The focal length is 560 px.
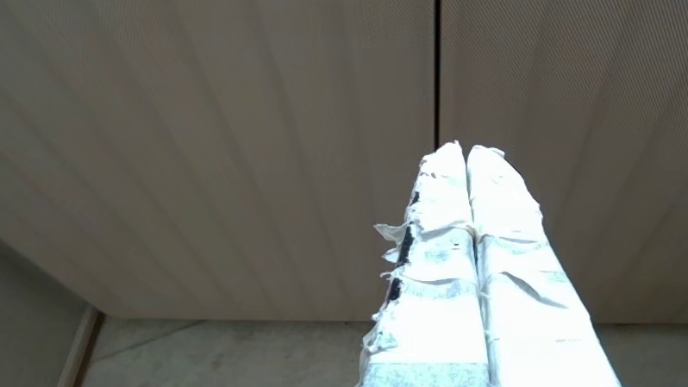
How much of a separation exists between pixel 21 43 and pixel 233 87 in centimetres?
11.8

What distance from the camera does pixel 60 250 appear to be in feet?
1.95

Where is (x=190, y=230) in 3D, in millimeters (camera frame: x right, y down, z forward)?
(-136, 34, 529)

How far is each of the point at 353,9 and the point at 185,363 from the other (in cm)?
61.0

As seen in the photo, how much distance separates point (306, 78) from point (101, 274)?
0.41 metres

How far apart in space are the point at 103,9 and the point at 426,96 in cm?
18.3

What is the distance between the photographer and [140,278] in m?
0.64

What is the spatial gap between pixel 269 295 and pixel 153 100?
1.081 ft

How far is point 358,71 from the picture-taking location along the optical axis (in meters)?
0.33

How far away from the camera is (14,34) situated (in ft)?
1.12

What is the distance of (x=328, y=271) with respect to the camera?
22.88 inches

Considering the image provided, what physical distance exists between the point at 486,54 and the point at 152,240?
0.38 m

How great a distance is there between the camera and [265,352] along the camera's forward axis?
2.499 ft

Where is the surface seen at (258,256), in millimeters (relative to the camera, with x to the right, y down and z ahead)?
(-82, 62, 565)

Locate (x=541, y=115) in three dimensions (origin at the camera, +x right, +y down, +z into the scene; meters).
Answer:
(0.127, -0.050, 0.347)

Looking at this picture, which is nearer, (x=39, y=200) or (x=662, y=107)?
(x=662, y=107)

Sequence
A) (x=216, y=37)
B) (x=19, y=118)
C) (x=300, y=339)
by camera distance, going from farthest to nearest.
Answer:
1. (x=300, y=339)
2. (x=19, y=118)
3. (x=216, y=37)

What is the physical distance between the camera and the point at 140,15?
1.036ft

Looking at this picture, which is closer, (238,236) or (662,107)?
(662,107)

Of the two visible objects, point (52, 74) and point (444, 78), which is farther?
point (52, 74)

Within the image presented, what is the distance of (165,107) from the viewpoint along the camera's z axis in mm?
381

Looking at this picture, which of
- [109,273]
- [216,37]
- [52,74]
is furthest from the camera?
[109,273]

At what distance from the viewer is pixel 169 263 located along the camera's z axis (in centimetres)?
59.6
